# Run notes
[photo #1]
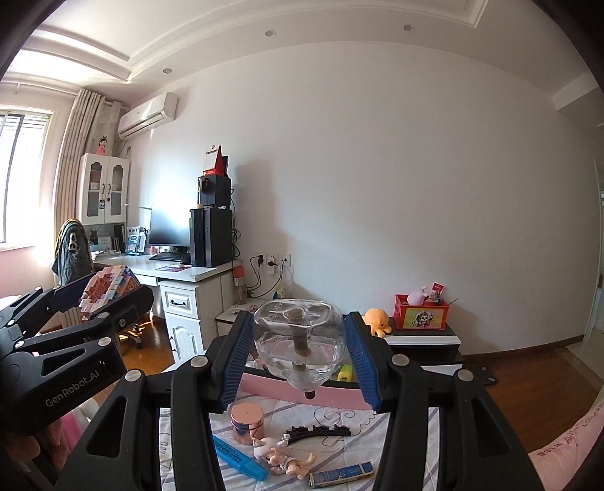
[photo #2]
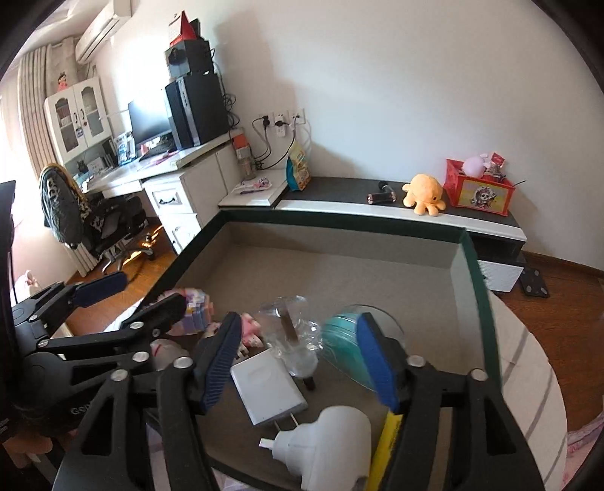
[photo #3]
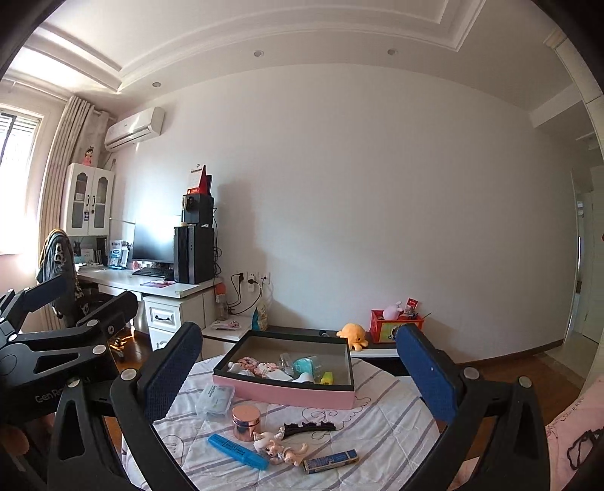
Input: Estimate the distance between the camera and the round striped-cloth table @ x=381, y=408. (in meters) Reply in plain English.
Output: Relative to the camera, the round striped-cloth table @ x=381, y=408 sits at a depth of 0.363 metres.
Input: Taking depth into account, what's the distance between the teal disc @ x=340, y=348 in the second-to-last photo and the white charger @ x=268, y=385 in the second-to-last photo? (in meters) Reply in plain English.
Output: The distance separating the teal disc @ x=340, y=348 in the second-to-last photo and the white charger @ x=268, y=385 in the second-to-last photo is roughly 0.055 metres.
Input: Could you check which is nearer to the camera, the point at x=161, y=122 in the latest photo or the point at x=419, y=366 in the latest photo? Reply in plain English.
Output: Comparing the point at x=161, y=122 in the latest photo with the point at x=419, y=366 in the latest photo, the nearer to the camera is the point at x=419, y=366 in the latest photo.
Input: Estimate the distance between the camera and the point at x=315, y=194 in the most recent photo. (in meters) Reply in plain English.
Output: The distance between the lens and the point at x=315, y=194 in the most recent photo is 1.579 metres.
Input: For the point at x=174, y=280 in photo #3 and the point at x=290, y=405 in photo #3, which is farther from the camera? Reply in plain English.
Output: Ranking the point at x=174, y=280 in photo #3 and the point at x=290, y=405 in photo #3 by depth, the farther comes out as the point at x=174, y=280 in photo #3.
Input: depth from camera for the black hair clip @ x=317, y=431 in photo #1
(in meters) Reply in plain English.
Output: Looking through the camera, the black hair clip @ x=317, y=431 in photo #1 is about 0.269 metres away.
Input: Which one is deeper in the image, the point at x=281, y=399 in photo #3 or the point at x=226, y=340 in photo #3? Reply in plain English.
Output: As for the point at x=226, y=340 in photo #3 and the point at x=281, y=399 in photo #3, the farther away is the point at x=226, y=340 in photo #3.
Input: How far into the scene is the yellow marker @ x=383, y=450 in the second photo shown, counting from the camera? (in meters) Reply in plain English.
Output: The yellow marker @ x=383, y=450 in the second photo shown lies at roughly 0.097 metres from the camera.
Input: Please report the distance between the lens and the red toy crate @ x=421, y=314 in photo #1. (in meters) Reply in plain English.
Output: The z-distance from the camera to the red toy crate @ x=421, y=314 in photo #1 is 1.229 metres.
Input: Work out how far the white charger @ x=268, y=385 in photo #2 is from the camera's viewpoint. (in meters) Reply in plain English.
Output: The depth of the white charger @ x=268, y=385 in photo #2 is 0.140 metres.
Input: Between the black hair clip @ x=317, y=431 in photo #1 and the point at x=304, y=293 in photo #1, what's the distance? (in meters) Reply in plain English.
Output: The point at x=304, y=293 in photo #1 lies at a distance from the black hair clip @ x=317, y=431 in photo #1 of about 1.326 metres.
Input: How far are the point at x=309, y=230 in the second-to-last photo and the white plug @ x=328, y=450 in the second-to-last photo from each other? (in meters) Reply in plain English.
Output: The vector from the point at x=309, y=230 in the second-to-last photo to the white plug @ x=328, y=450 in the second-to-last photo has a length of 0.207 metres.
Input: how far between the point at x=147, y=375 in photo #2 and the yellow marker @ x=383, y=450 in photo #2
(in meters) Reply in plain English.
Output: Going straight from the point at x=147, y=375 in photo #2 to the yellow marker @ x=383, y=450 in photo #2 covers 0.133 metres.
